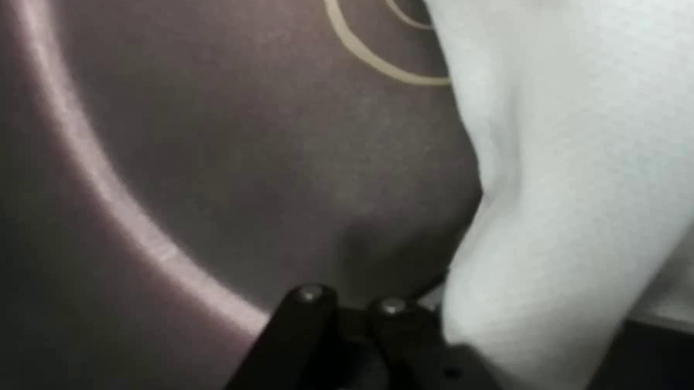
Pick the farther one: the point at (155,197) or the point at (648,326).
=> The point at (155,197).
Quick one: depth of the point at (302,105)?
=> 6.8 in.
I'm checking: the point at (56,272) further than 9.4 in from the camera?
=> No.
Which is closer to where the photo was taken from, the point at (542,18) or the point at (94,128)?
=> The point at (542,18).
